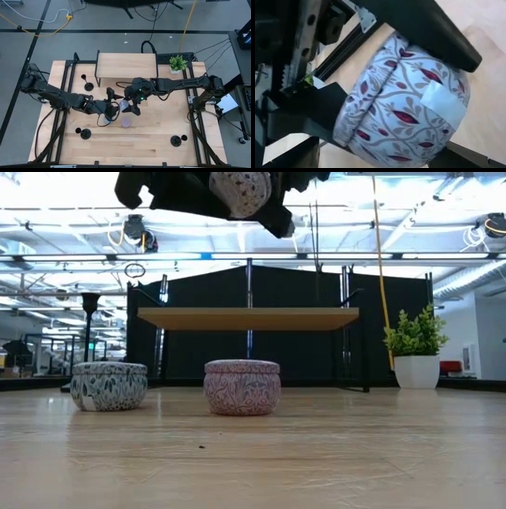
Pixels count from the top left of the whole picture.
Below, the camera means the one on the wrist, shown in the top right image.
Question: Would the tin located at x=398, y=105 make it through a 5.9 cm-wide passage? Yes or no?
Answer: Yes

